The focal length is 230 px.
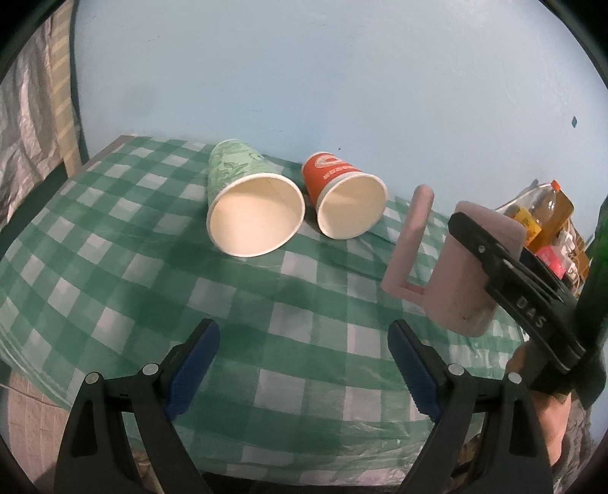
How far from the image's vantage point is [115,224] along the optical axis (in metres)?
0.188

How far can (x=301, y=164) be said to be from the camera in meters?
0.379

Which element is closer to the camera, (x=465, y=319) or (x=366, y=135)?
(x=465, y=319)

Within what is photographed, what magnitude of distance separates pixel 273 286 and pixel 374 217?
6.10 inches

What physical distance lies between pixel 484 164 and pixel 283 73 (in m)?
0.425

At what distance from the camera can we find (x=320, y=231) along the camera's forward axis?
0.278 meters

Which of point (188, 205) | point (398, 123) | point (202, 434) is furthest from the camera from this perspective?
point (398, 123)

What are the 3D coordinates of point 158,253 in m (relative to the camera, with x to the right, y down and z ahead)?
(-0.134, -0.003, 0.188)

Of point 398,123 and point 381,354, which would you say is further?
point 398,123

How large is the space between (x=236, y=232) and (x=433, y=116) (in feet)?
1.209

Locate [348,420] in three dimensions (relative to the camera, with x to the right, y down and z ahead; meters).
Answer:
(0.036, 0.128, 0.147)

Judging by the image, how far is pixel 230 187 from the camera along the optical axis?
16.1cm

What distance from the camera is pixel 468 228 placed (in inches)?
5.07

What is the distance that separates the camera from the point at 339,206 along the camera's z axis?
0.288 metres

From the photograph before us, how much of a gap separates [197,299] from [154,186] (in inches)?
6.78

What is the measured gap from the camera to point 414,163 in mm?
374

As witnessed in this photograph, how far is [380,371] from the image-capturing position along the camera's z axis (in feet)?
0.601

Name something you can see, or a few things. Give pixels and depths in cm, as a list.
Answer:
- green paper cup [251, 209]: 23.5 cm
- orange paper cup [346, 201]: 28.7 cm
- pink mug [456, 289]: 14.4 cm
- green checked tablecloth [114, 266]: 16.2 cm
